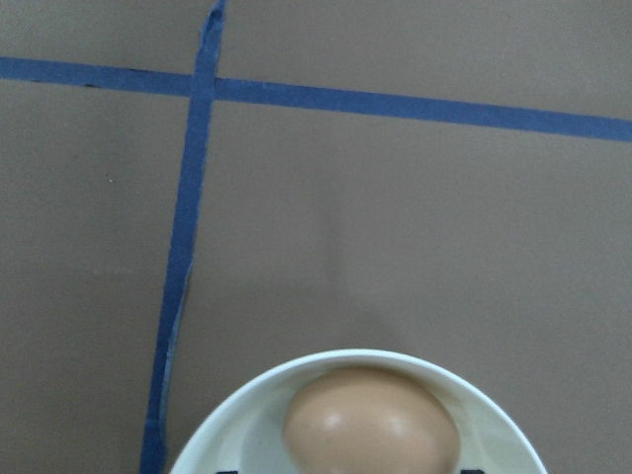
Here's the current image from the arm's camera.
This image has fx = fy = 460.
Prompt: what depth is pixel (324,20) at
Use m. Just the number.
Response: 0.205

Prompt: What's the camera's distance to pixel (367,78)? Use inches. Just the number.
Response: 7.9

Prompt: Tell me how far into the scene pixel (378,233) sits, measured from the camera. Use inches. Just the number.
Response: 7.6

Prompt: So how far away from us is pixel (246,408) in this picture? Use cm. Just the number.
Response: 15.9

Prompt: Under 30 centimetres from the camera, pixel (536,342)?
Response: yes

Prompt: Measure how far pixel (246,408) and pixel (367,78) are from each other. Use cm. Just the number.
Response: 14.4

